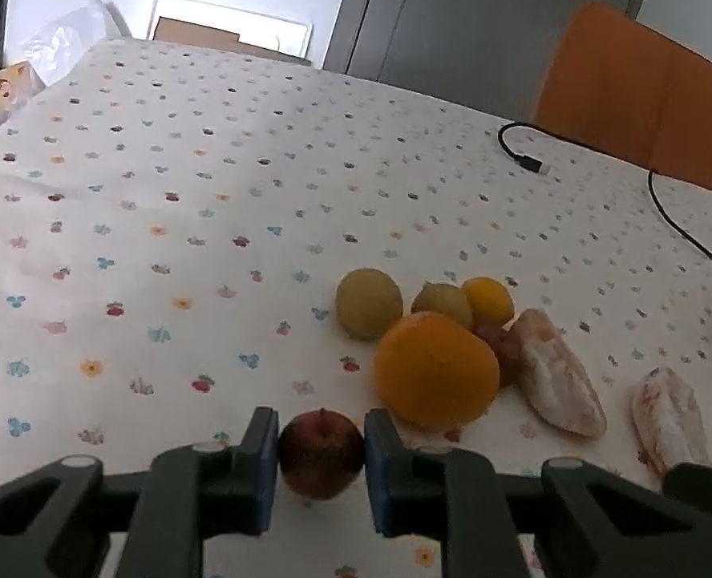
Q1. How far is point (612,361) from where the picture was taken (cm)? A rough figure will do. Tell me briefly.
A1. Along the camera's viewing axis, point (612,361) is 28 centimeters out.

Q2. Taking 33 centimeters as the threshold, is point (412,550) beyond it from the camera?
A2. No

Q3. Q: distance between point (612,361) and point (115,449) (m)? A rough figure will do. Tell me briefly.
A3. Going straight from point (612,361) to point (115,449) covers 0.23 meters.

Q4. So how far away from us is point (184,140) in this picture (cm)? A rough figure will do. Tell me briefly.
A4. Looking through the camera, point (184,140) is about 33 centimeters away.

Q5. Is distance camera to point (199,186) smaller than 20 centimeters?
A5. No

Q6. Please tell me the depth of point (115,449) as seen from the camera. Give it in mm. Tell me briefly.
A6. The camera is separated from point (115,449) by 159 millimeters.

